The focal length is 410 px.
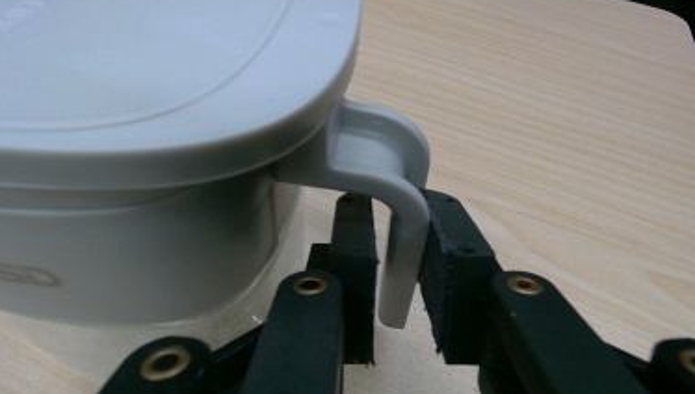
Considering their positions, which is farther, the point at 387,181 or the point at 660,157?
the point at 660,157

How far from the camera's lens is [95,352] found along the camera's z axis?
0.13 meters

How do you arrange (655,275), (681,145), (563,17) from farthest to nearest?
(563,17) > (681,145) > (655,275)

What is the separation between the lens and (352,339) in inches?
3.05

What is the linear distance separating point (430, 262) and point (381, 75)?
0.664ft

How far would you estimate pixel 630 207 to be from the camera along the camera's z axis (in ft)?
0.68

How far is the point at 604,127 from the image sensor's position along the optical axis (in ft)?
0.82

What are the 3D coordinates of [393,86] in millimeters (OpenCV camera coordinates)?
(30, -71, 259)

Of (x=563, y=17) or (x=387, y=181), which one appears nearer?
(x=387, y=181)

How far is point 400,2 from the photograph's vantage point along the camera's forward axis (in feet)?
1.12

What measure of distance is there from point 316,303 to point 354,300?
1.3 centimetres

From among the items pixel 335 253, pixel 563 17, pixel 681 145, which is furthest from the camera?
pixel 563 17

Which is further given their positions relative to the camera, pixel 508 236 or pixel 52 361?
pixel 508 236

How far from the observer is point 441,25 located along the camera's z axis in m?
0.32

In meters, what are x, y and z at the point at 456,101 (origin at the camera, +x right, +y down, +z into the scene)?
(0.069, -0.061, 0.255)

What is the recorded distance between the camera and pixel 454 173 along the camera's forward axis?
8.37 inches

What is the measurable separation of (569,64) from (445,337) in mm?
296

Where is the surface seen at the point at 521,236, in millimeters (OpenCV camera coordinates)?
(83, 19, 189)

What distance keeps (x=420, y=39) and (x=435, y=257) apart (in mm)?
257

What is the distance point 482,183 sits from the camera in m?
0.21

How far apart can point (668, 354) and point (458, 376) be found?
98 mm

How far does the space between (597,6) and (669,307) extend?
0.32 m

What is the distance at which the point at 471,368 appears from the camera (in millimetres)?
147
